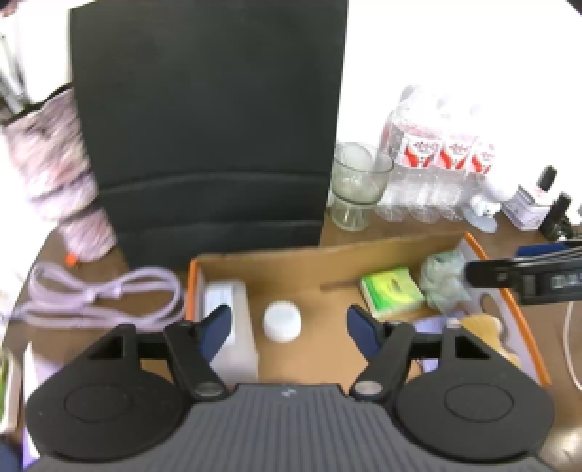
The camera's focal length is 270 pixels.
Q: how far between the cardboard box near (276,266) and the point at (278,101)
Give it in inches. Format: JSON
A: {"estimate_in": 6.2}
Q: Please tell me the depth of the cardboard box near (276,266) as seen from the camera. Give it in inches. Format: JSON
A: {"estimate_in": 10.7}
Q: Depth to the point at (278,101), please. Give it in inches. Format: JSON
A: {"estimate_in": 8.2}
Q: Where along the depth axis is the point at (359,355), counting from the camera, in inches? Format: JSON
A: {"estimate_in": 10.1}
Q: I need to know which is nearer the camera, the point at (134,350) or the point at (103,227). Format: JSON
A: {"estimate": "point at (134,350)"}
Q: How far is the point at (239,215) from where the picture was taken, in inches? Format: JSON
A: {"estimate_in": 11.3}
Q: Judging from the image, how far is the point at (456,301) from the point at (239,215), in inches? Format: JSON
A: {"estimate_in": 10.4}
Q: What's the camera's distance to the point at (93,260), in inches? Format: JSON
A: {"estimate_in": 12.7}
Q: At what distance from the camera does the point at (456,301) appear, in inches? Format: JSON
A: {"estimate_in": 10.5}
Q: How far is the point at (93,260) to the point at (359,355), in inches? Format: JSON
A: {"estimate_in": 14.8}
